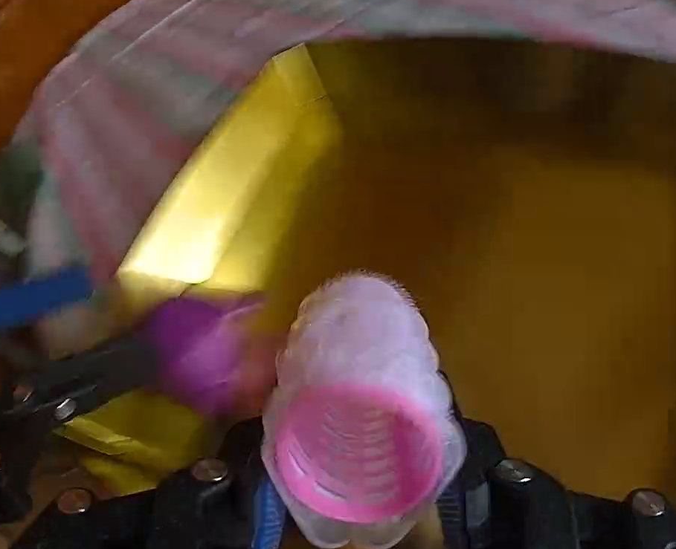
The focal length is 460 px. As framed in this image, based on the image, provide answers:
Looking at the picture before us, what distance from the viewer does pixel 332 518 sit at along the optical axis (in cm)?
8.1

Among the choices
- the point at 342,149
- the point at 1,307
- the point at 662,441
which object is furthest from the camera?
the point at 342,149

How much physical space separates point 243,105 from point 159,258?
0.105 metres

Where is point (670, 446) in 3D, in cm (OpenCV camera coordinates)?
(13.2, 7.1, 13.9)

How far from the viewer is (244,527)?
69 millimetres

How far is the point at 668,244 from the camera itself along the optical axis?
179mm

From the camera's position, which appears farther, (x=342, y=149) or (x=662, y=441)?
(x=342, y=149)

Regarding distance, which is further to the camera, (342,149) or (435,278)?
(342,149)

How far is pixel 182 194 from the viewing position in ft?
0.766

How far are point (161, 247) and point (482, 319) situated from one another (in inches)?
6.41

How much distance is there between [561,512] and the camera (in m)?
0.063

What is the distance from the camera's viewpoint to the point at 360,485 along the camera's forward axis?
0.276ft

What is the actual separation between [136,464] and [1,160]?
55.9 centimetres

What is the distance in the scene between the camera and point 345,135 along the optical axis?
0.285 metres

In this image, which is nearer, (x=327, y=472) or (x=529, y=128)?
(x=327, y=472)

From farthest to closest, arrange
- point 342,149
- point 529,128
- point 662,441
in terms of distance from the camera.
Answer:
point 342,149 > point 529,128 > point 662,441

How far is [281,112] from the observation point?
0.953 feet

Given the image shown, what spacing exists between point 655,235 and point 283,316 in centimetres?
19.2

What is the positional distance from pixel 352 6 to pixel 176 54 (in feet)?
0.695

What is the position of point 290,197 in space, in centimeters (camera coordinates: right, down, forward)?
(-2.9, -4.6, 27.3)

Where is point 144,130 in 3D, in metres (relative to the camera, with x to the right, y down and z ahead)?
(-0.181, -0.132, 0.384)

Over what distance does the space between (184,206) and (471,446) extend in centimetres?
20.0

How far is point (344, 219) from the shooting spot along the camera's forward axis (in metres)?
0.250
